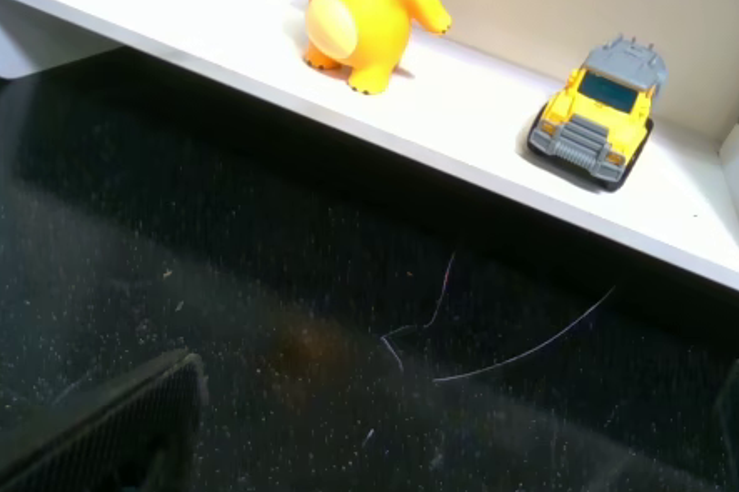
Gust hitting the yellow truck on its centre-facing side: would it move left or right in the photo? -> Right
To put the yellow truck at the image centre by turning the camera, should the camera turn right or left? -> Right
